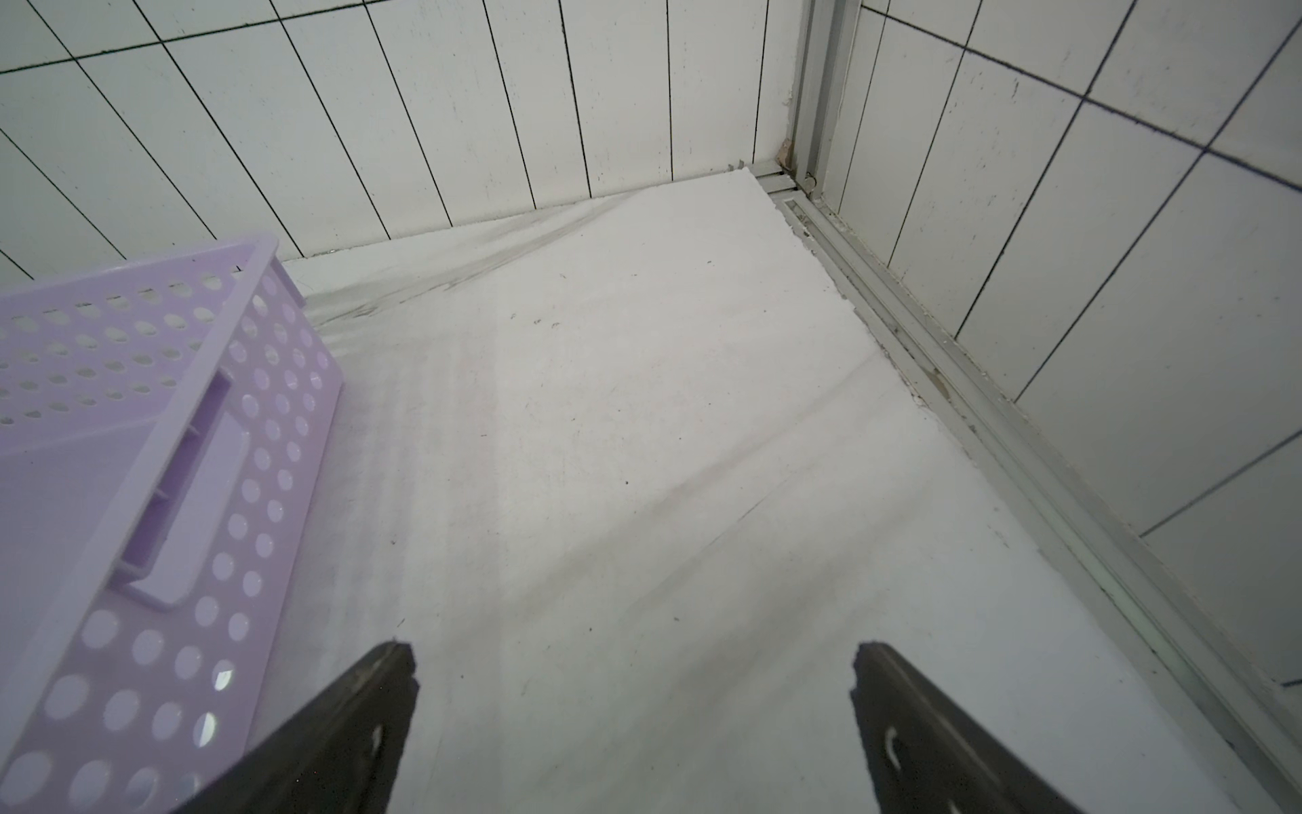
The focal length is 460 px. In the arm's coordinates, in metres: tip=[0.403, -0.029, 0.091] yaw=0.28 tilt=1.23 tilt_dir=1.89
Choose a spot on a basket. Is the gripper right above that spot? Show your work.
Basket: pixel (183, 467)
Going straight down, the gripper lands at: (659, 743)
Error right in the picture ≈ -0.145 m
Error up in the picture ≈ 0.055 m
Picture right, in the arm's axes = (cos(yaw), sin(yaw)) = (cos(0.28), sin(0.28)) = (0.961, 0.276)
Picture up, in the arm's axes = (-sin(yaw), cos(yaw)) = (-0.276, 0.961)
Move = error right × picture right + error up × picture up = -0.145 × (0.961, 0.276) + 0.055 × (-0.276, 0.961) = (-0.155, 0.013) m
Goal = tip + move = (0.403, -0.029) + (-0.155, 0.013) = (0.248, -0.016) m
Length of the move = √((-0.155)² + 0.013²) = 0.156 m
Lined up (within 0.02 m)? 0.156 ≥ 0.02, so no
